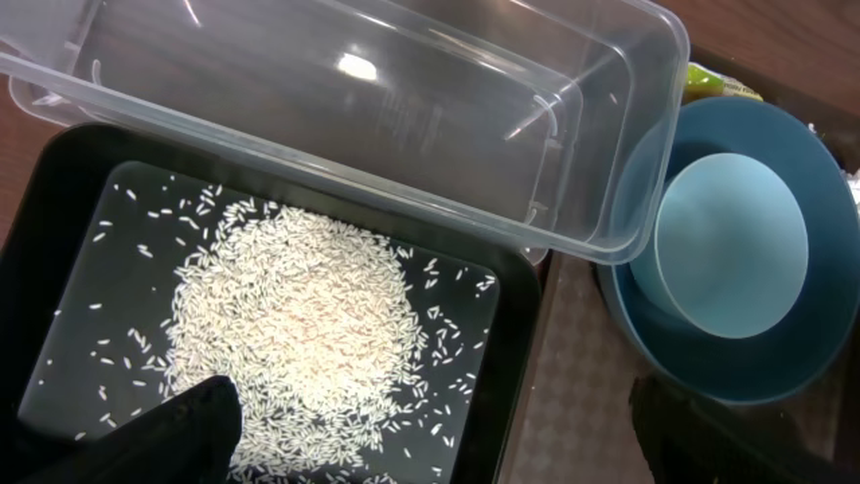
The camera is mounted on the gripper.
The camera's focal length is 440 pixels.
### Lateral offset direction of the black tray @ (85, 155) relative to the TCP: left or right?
Left

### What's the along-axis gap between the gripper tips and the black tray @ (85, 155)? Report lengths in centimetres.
15.9 cm

